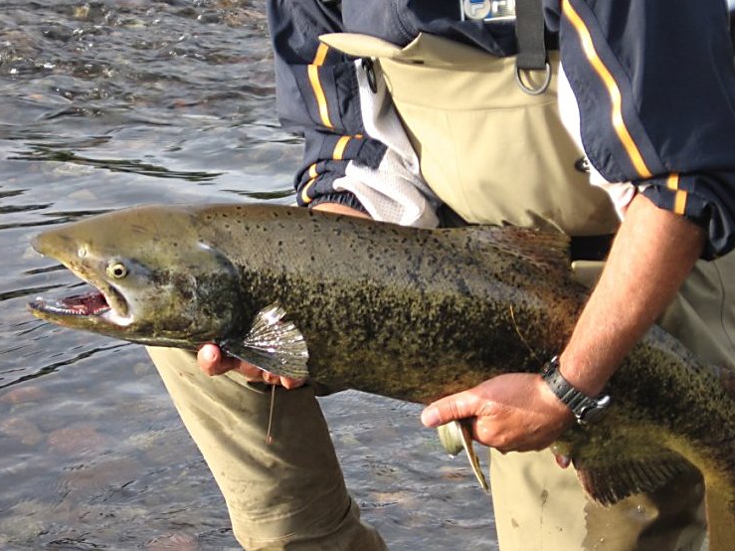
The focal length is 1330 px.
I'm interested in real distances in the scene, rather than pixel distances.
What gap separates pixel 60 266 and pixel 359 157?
133 inches

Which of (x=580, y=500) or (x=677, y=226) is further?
(x=580, y=500)

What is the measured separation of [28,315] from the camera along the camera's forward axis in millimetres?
6518

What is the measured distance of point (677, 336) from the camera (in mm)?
3692

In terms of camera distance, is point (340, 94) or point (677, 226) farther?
point (340, 94)

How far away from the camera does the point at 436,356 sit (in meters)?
3.40

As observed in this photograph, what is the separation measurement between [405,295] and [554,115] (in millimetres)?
614

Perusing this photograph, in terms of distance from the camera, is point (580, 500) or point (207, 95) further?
point (207, 95)

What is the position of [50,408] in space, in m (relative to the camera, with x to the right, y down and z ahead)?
(-1.35, 0.57, 5.69)

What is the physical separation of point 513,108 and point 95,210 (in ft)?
15.2

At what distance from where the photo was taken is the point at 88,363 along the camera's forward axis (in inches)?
239

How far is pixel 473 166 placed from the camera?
363 centimetres

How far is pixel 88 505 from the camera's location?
197 inches

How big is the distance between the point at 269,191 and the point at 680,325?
4652 mm

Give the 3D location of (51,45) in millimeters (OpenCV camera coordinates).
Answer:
(-2786, -2028, 11755)

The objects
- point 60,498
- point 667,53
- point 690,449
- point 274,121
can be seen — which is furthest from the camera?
point 274,121

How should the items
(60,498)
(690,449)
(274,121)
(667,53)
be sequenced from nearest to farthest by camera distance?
1. (667,53)
2. (690,449)
3. (60,498)
4. (274,121)

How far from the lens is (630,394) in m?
3.54

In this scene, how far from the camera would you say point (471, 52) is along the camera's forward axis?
3530 millimetres

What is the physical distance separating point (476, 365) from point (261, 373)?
623 mm

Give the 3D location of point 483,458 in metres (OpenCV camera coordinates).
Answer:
(0.46, 0.72, 5.23)

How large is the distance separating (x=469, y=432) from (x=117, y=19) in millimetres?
9933

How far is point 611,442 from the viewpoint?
366 centimetres
